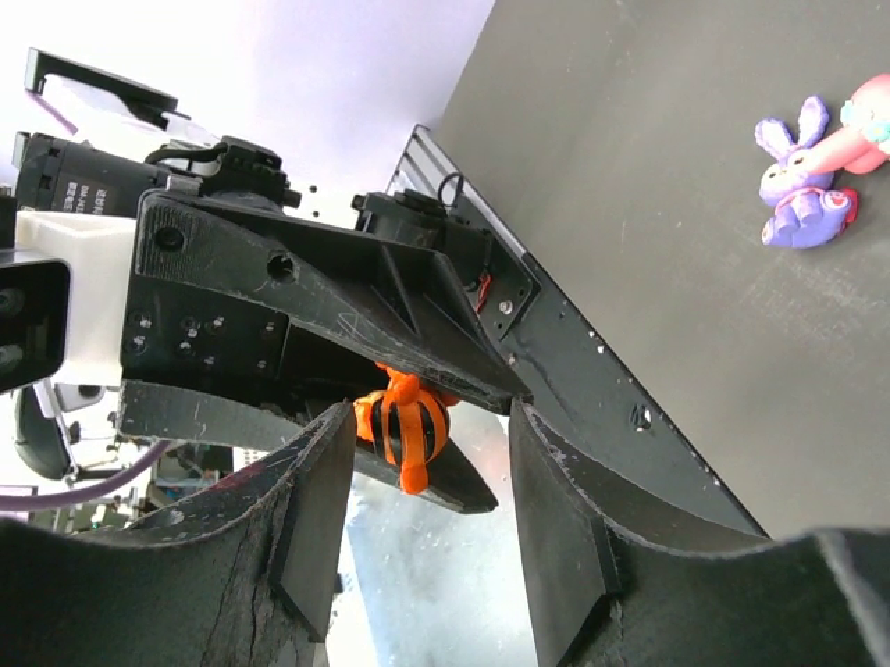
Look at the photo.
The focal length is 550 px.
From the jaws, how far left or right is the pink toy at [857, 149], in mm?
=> Should be 209 mm right.
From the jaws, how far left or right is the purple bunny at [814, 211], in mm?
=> Should be 197 mm right.
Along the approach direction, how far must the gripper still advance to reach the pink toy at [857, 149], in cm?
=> Looks like 16.3 cm.
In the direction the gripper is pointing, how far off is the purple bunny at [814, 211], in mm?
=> 150 mm along the approach axis.
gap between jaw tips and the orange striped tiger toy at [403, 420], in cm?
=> 0.8 cm, roughly.
